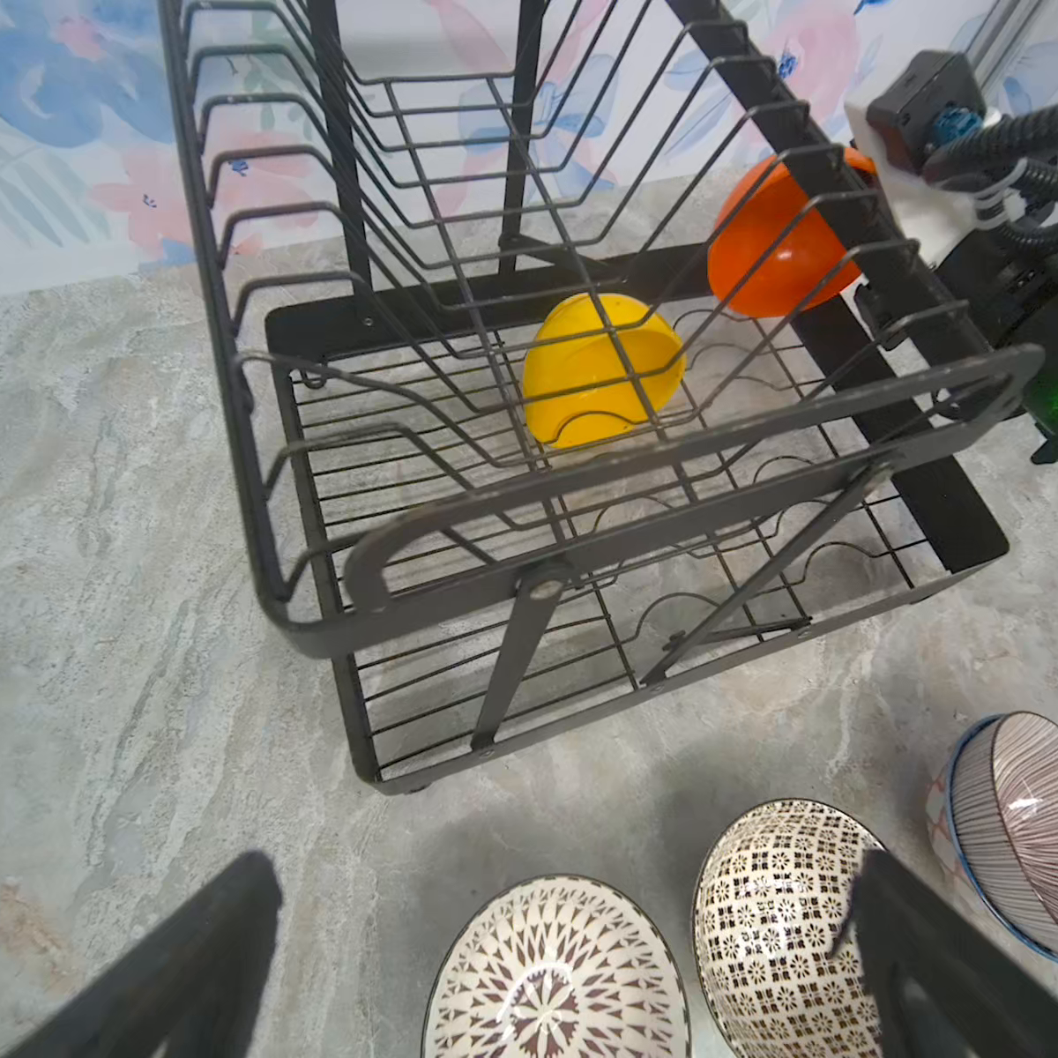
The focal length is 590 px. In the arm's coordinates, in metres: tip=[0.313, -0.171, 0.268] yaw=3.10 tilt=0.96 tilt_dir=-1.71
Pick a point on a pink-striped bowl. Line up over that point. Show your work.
Pink-striped bowl: pixel (1046, 839)
Spot straight below the gripper: (494, 884)
Error right in the picture ≈ 0.322 m
Error up in the picture ≈ 0.018 m
Picture right, in the arm's axes = (cos(yaw), sin(yaw)) = (cos(3.10), sin(3.10)) = (-0.999, 0.042)
Picture up, in the arm's axes = (-sin(yaw), cos(yaw)) = (-0.042, -0.999)
Move = error right × picture right + error up × picture up = 0.322 × (-0.999, 0.042) + 0.018 × (-0.042, -0.999) = (-0.322, -0.004) m
Target = tip + move = (0.313, -0.171) + (-0.322, -0.004) = (-0.009, -0.175) m
Length of the move = √((-0.322)² + (-0.004)²) = 0.322 m
Lined up before moving (within 0.02 m)? 0.322 ≥ 0.02, so no
